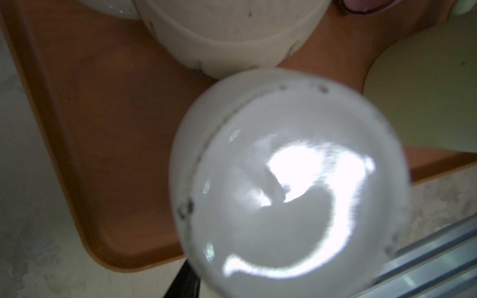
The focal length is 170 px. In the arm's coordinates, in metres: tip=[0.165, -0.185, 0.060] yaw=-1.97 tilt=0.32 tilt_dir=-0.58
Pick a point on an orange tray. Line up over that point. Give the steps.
Orange tray: at (111, 92)
Where the gripper would land: (224, 198)
Gap right in the picture ≈ -0.084 m
Gap up in the picture ≈ 0.082 m
Picture right, in the arm's axes = (cos(yaw), sin(yaw)) = (cos(-1.97), sin(-1.97)) = (-0.389, -0.921)
Picture up, in the arm's axes = (-sin(yaw), cos(yaw)) = (0.921, -0.389)
Move = gap right · picture right + gap up · picture up = -0.084 · (-0.389, -0.921) + 0.082 · (0.921, -0.389) = (0.108, 0.045) m
Target = tip + move = (0.165, -0.185) + (0.108, 0.045) = (0.273, -0.140) m
Length of the move = √(0.108² + 0.045²) = 0.117 m
Lined up before moving (within 0.02 m)? 0.117 ≥ 0.02, so no
